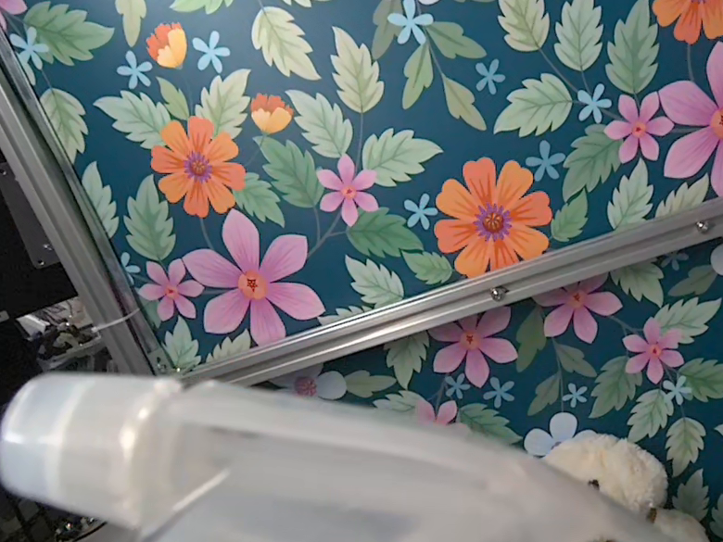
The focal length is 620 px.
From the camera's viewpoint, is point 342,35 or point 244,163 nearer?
point 342,35

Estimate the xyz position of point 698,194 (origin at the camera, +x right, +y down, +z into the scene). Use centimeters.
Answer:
(33.3, -7.4, 57.2)

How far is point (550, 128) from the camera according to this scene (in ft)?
1.952

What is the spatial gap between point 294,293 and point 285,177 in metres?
0.110

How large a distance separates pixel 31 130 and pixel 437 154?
38.5 cm

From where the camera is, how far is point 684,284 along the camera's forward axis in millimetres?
597

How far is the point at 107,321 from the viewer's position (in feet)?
2.351

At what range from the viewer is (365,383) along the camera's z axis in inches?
27.75

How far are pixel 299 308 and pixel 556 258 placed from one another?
27.4cm

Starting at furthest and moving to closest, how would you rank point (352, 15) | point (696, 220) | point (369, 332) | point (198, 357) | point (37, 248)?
point (37, 248) > point (198, 357) > point (369, 332) > point (352, 15) > point (696, 220)

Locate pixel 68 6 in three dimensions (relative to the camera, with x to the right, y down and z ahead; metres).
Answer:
(-0.254, -0.219, 0.681)

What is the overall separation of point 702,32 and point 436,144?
10.44 inches

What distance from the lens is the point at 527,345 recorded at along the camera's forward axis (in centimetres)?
65.0

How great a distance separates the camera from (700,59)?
1.808ft

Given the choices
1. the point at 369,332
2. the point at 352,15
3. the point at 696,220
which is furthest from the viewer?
the point at 369,332

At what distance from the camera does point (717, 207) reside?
0.554 meters

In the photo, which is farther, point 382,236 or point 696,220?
point 382,236

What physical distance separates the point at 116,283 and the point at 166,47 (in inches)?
8.78

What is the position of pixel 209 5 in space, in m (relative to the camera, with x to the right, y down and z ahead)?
(-0.128, -0.223, 0.650)

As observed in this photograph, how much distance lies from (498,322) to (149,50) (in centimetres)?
41.1

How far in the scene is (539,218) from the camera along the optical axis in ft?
2.012

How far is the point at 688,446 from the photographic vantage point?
0.630 meters
